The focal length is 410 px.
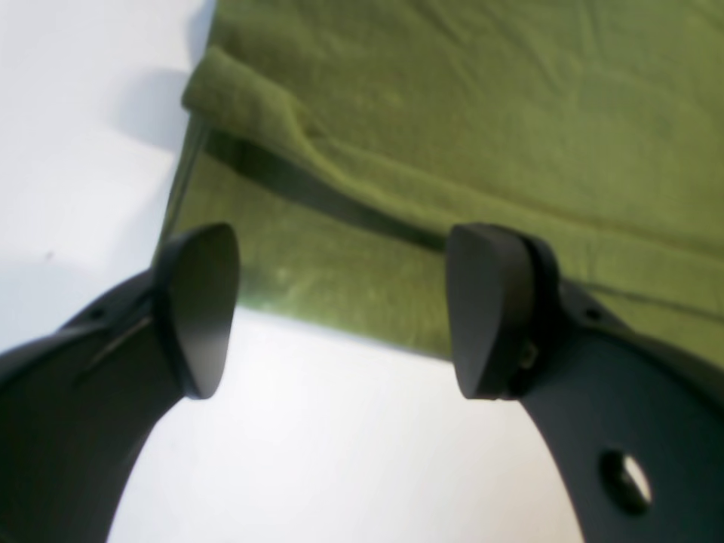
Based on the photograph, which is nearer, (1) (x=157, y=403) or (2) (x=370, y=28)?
(1) (x=157, y=403)

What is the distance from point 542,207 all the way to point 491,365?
0.171 metres

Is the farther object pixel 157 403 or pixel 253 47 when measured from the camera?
pixel 253 47

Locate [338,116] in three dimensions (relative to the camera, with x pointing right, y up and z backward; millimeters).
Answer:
(-11, 72, -191)

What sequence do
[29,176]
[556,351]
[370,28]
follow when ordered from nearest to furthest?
[556,351] < [29,176] < [370,28]

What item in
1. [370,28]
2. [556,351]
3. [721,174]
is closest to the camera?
[556,351]

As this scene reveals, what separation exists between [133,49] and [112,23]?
0.013 metres

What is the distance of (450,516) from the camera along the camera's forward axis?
180 millimetres

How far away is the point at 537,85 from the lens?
0.791ft

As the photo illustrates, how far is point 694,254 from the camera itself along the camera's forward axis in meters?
0.269

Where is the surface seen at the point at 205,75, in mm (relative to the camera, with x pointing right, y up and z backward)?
(-56, 71, -147)

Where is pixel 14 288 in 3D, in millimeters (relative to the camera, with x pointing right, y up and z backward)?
(-119, -6, -137)

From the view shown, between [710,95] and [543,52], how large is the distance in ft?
0.522

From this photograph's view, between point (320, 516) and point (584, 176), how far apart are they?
228 millimetres

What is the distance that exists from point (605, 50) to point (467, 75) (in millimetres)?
117

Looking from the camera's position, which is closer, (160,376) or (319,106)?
(160,376)

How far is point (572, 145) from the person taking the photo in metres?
0.244

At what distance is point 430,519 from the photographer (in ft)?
0.579

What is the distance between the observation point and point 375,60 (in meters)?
0.203

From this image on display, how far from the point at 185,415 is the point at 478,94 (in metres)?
0.210

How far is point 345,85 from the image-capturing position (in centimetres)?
19.5

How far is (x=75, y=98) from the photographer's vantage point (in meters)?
0.153

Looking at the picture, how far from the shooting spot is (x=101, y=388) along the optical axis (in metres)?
0.066
